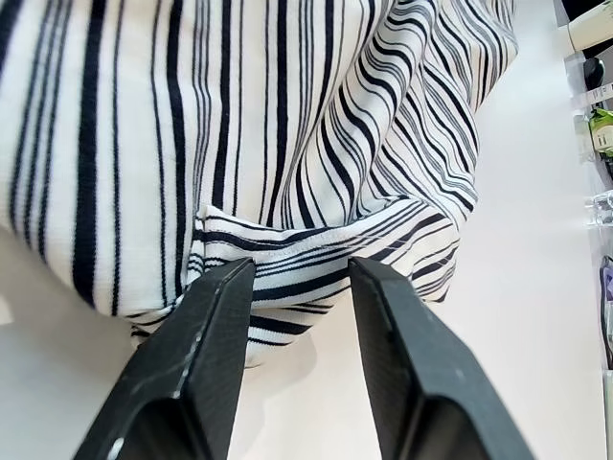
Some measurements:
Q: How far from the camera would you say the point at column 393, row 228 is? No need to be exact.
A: About 12 cm from the camera.
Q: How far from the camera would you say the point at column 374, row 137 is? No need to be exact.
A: About 13 cm from the camera.
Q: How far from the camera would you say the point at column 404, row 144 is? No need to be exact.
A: About 16 cm from the camera.
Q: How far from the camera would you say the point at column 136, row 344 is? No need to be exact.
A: About 8 cm from the camera.
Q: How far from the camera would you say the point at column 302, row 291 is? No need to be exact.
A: About 10 cm from the camera.
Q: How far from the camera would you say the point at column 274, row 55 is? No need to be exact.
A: About 11 cm from the camera.
